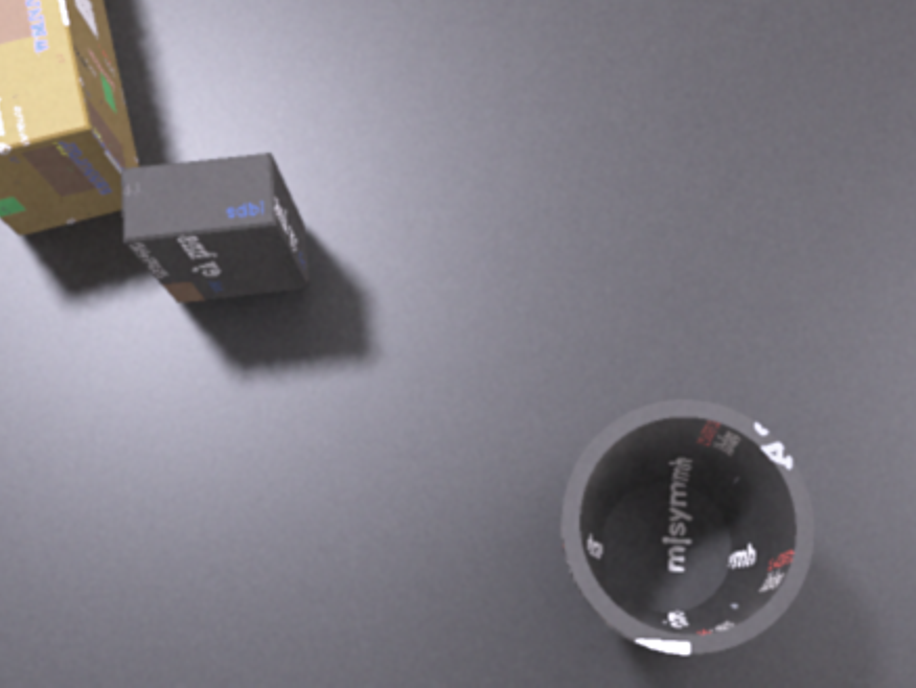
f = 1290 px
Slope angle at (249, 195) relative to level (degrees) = 0
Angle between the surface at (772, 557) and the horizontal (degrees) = 83
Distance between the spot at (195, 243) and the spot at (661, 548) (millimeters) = 146
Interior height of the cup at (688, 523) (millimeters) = 48
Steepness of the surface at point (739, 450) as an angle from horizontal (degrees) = 86
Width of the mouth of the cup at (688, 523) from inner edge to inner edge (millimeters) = 51
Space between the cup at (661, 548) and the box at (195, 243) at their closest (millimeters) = 96
